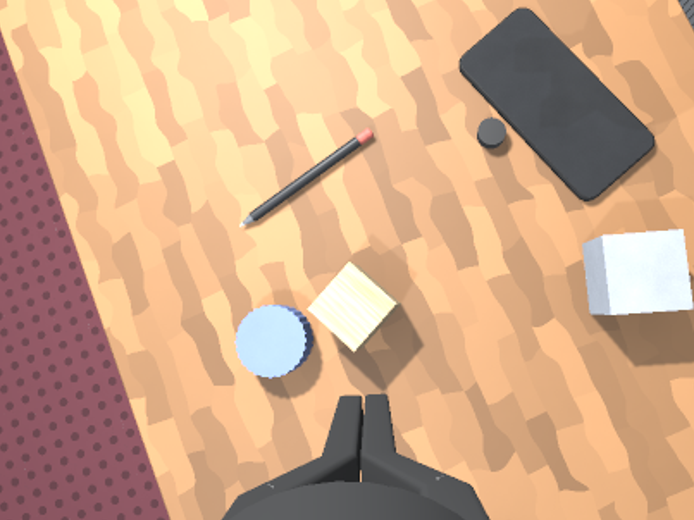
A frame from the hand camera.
The remaining forward travel before the fingers are even with the pen at [309, 176] is 0.283 metres.
The distance separating the cap at [491, 133] from the fingertips is 0.299 metres.
From the current fingertip position, the phone at [555, 104] is reached by moving 0.136 metres right, 0.099 metres up and 0.282 metres forward.
For the fingertips to be even with the cap at [274, 340], the arm must advance 0.231 metres.
To center on the block at [638, 272], the arm must translate right.
Of the two candidates, the cube at [353, 307] and the spot at [300, 250], the one nearest the TCP is the cube at [353, 307].
As shown by the wrist cam, the gripper reaches the pen at [309, 176] in aim by moving up.
To reach the pen at [309, 176], the hand has to go left.
